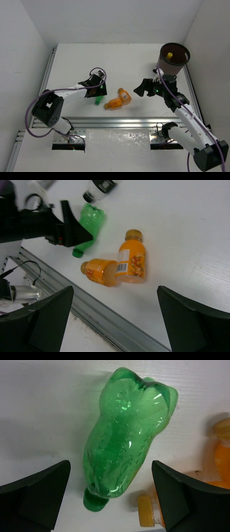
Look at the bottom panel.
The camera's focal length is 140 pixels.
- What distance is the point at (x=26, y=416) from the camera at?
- 0.141 m
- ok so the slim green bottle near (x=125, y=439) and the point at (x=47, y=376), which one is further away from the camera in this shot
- the point at (x=47, y=376)
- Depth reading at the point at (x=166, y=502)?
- 0.109 m
